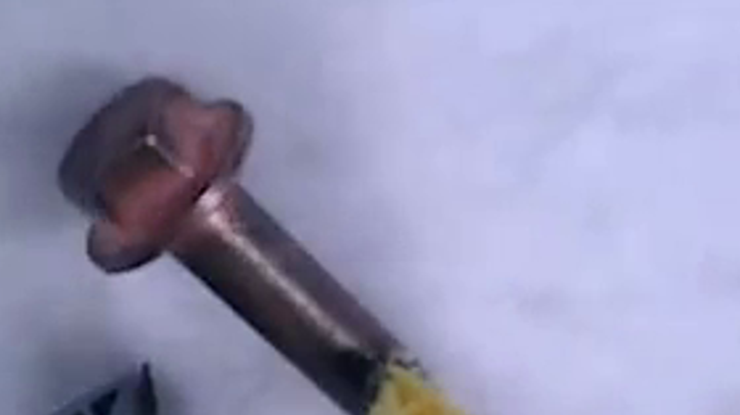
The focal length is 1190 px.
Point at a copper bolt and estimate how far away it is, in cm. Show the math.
Location: (154, 165)
Edge pixels: (77, 132), (344, 288)
Size in the image = sqrt((344 - 77)^2 + (288 - 132)^2) = 309 px
Physical size: about 3.1 cm
Depth = focal length * physical size / size in the image = 1190 * 3.1 / 309 = 11.9 cm
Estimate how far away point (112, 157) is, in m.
0.111
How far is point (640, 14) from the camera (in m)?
0.113
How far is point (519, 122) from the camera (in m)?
0.116
